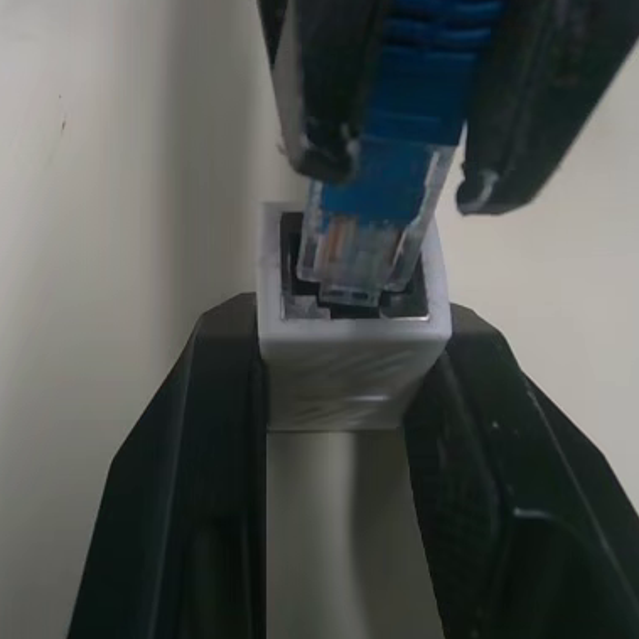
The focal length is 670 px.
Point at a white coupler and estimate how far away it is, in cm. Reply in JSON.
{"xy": [354, 327], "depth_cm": 7.0}
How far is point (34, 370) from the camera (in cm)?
10.0
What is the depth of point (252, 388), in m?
0.069
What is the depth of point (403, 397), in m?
0.083
